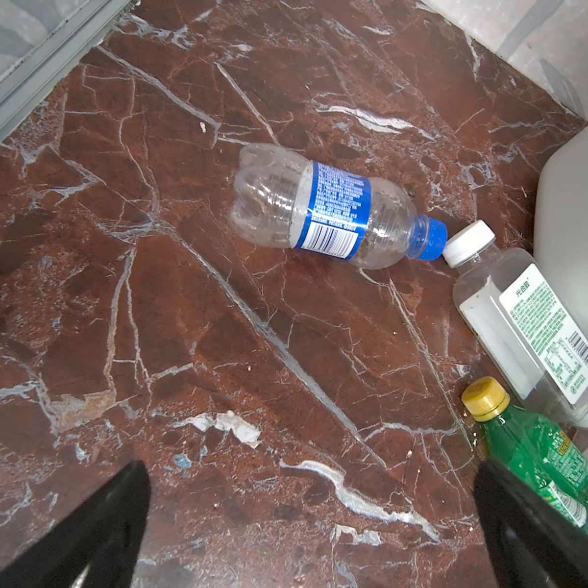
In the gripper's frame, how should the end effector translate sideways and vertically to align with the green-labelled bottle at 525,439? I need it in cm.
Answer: right 15.4 centimetres; down 10.6 centimetres
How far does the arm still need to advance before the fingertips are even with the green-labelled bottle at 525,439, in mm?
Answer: 104 millimetres
